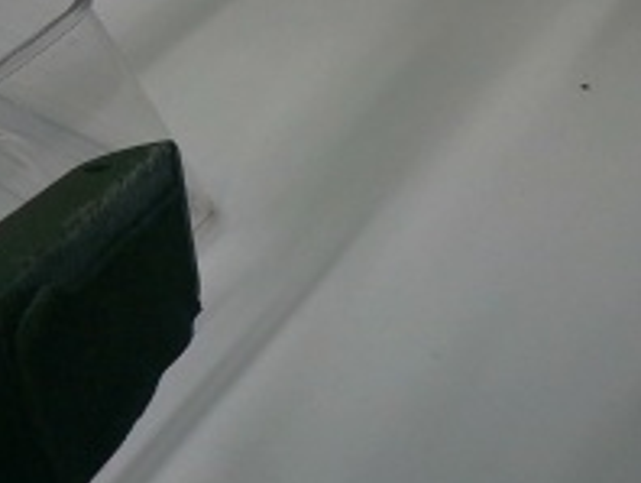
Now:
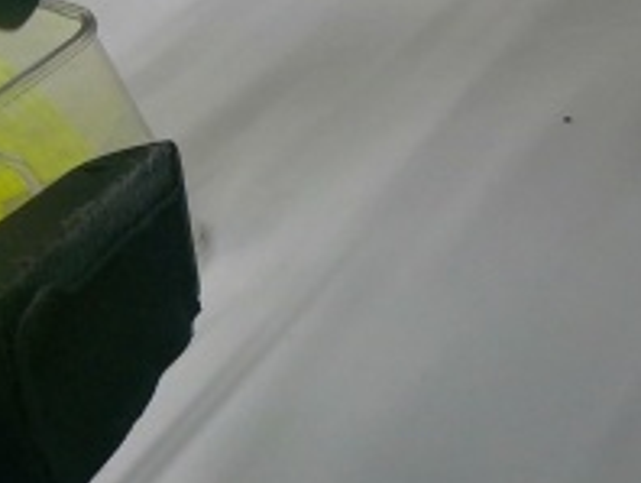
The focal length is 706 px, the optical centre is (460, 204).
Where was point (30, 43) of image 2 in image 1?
[25, 17]
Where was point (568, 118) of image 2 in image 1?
[586, 86]
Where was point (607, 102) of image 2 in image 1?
[625, 69]
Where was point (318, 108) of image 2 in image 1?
[328, 80]
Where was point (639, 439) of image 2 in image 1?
out of view
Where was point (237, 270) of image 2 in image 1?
[247, 247]
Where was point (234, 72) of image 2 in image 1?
[243, 45]
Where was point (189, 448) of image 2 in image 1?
[200, 428]
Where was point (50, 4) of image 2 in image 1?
out of view
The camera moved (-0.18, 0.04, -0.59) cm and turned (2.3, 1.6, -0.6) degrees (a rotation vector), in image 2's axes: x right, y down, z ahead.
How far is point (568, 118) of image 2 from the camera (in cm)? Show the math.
Match in image 1: (586, 86)
Lens distortion: small
With the camera's turn undone = (586, 86) rotated by (-2.3, -1.6, 0.6) degrees = (566, 117)
Disparity in x = 566 - 568 = -2 px, too small to triangulate
Estimated depth: about 23.6 cm
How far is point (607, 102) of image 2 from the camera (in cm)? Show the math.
Match in image 1: (625, 69)
Lens distortion: small
With the camera's turn undone = (625, 69) rotated by (-2.3, -1.6, 0.6) degrees = (605, 101)
Disparity in x = 605 - 607 = -2 px, too small to triangulate
Estimated depth: about 23.8 cm
